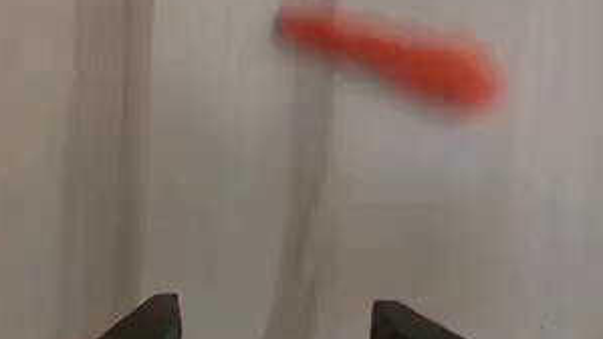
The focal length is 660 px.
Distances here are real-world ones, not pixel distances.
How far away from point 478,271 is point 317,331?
4.4 cm

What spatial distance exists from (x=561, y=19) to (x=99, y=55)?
4.56 inches

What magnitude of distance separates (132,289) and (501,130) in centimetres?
10.3

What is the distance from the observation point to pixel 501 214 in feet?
0.566

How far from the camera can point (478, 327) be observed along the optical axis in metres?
0.174

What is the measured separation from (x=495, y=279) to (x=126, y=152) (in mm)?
101

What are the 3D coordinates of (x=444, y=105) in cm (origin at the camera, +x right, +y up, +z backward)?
(3.5, 1.6, -17.1)

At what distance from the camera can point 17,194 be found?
0.166m

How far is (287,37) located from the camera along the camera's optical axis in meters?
0.168

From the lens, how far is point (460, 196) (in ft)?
0.564

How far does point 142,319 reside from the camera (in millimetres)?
91

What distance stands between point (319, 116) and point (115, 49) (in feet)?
0.181

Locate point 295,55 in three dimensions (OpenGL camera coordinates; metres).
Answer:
(-0.002, 0.029, -0.168)

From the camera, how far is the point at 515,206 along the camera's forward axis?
0.567ft

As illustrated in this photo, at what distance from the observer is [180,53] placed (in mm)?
167

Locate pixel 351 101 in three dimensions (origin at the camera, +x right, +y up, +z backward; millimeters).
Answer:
(12, 17, -170)

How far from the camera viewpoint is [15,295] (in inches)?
6.58

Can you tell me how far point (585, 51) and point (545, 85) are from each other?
0.013 metres
